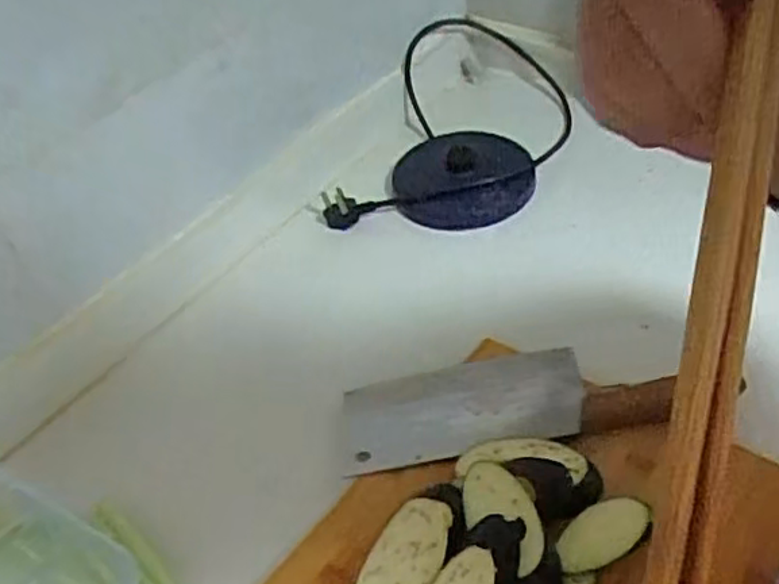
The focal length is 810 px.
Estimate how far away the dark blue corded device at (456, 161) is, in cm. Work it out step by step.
Edges: (469, 16), (347, 231)
Real span: about 26.4 cm
Apparent span = sqrt((469 - 347)^2 + (231 - 16)^2) = 247 px
Distance = focal length * real span / apparent span = 810 * 26.4 / 247 = 86.6 cm
